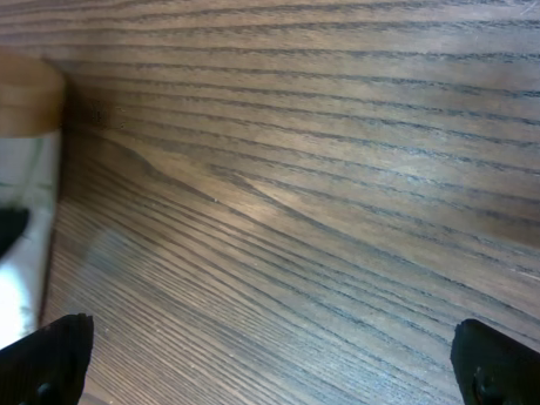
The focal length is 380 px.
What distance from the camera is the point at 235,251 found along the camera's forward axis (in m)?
0.171

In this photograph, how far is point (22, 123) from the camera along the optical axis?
0.182m

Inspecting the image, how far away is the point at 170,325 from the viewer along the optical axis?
200mm

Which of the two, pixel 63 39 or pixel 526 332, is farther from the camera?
pixel 63 39

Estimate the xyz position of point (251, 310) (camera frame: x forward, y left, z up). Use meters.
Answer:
(0.173, 0.008, -0.049)

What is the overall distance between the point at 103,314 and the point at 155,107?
0.423 ft

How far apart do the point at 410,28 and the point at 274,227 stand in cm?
8.8

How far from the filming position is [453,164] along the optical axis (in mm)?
123

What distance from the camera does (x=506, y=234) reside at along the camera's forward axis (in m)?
0.119

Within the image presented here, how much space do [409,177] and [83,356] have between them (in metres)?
0.111

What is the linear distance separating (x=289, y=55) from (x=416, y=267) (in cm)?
9.0

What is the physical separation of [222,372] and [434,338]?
104 millimetres

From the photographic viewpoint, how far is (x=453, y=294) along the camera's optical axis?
13.0cm

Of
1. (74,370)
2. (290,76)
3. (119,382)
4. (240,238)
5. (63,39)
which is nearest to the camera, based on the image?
(74,370)

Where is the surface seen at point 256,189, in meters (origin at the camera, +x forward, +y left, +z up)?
(0.160, 0.006, 0.005)

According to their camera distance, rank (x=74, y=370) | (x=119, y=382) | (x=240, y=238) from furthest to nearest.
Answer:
1. (x=119, y=382)
2. (x=240, y=238)
3. (x=74, y=370)

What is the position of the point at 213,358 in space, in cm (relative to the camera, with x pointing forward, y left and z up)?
(19.0, 2.8, -7.8)

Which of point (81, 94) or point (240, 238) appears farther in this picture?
point (81, 94)

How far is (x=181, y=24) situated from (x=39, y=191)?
0.120 meters

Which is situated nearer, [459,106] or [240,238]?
[459,106]

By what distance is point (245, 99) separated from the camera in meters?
0.154

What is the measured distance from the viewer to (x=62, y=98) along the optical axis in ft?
0.666

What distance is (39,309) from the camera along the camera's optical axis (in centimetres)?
25.4
